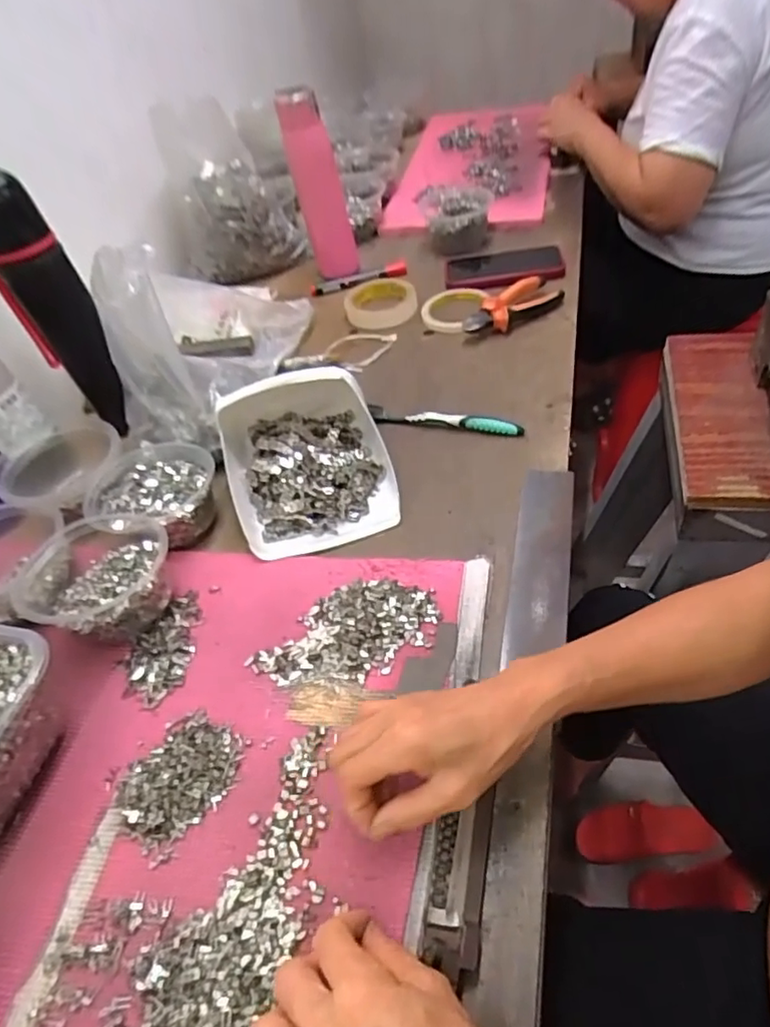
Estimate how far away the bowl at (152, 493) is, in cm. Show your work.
Opposite edges: (84, 501), (215, 500)
Physical size across the line of sight ~ 12.7 cm
Size in pixels = sqrt((215 - 84)**2 + (501 - 500)**2) = 131 px
Focal length ~ 590 px
Distance = focal length * physical size / size in pixels = 590 * 12.7 / 131 = 57.2 cm
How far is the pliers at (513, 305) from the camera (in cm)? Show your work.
Opposite edges: (468, 335), (559, 288)
Physical size across the line of sight ~ 13.1 cm
Size in pixels = sqrt((559 - 468)**2 + (335 - 288)**2) = 102 px
Distance = focal length * physical size / size in pixels = 590 * 13.1 / 102 = 75.8 cm
